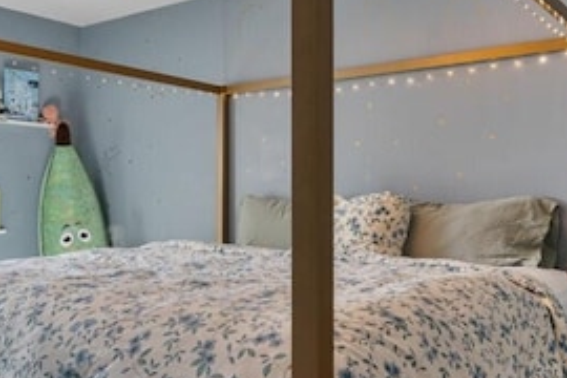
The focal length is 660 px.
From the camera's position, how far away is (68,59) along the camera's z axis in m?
2.61

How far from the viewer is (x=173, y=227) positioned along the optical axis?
3.94 m

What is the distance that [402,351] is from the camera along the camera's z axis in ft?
4.33

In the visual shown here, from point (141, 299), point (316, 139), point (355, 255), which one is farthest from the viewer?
point (355, 255)

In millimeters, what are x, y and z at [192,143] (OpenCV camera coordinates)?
(-550, -263, 3865)

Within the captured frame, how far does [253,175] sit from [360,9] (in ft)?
3.30

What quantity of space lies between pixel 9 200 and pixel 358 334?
10.9 ft

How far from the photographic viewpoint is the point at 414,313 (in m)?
1.48

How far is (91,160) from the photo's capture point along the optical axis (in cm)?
434

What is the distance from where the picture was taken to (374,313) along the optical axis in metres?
1.40

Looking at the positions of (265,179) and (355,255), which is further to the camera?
(265,179)

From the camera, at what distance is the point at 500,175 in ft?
9.27

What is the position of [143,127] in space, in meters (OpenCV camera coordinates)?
(-0.89, -0.39, 4.08)

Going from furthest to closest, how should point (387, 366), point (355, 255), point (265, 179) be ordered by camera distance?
point (265, 179) → point (355, 255) → point (387, 366)

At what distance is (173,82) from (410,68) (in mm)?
1124

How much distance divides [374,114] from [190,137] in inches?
48.1

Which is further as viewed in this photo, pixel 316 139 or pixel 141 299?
pixel 141 299

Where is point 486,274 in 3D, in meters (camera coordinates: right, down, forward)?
(0.60, 0.26, 2.03)

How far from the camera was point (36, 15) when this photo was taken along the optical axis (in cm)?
417

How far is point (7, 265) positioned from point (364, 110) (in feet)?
5.95

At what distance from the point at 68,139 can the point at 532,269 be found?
9.80 feet

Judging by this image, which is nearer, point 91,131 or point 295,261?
point 295,261

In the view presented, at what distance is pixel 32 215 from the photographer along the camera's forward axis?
13.5 ft
